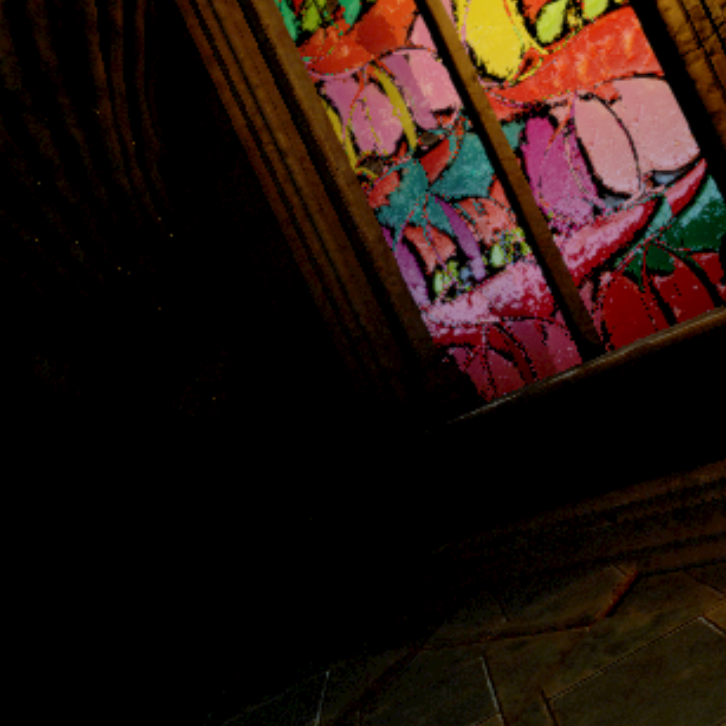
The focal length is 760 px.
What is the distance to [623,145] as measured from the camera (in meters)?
8.89

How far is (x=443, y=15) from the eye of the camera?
3.05 m

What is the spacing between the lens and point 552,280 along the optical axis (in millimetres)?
3013

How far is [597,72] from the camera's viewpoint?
29.0ft

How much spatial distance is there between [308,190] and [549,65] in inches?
158

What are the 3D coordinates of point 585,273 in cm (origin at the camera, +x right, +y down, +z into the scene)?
(204, -82, 661)

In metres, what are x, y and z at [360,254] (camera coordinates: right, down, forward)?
(0.01, -0.52, 3.62)

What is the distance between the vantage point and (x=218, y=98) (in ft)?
12.0

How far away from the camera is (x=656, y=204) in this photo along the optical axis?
879 cm

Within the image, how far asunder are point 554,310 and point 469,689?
4502 mm

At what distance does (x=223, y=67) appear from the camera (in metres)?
3.66

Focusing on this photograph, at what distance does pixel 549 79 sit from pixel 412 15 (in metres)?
1.38

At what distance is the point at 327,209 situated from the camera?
3.63 metres

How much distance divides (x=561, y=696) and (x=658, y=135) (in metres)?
8.51

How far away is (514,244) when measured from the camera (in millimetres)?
6489

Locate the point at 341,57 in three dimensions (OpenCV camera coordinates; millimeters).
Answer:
(-135, -2393, 5922)
